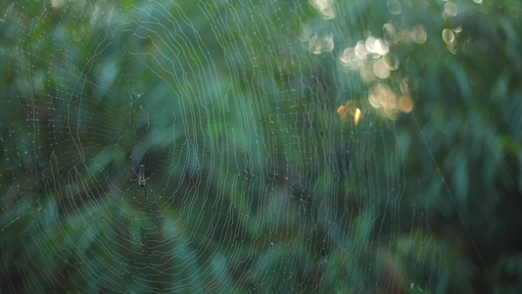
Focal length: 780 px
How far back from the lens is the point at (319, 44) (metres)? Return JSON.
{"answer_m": 0.986}
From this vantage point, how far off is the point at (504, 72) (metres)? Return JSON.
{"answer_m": 1.023}
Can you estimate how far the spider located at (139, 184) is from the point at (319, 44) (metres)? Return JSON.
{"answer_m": 0.286}
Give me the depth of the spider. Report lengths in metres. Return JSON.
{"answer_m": 0.973}
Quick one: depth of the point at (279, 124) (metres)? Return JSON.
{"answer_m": 0.956}
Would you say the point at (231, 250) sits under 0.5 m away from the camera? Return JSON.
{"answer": false}
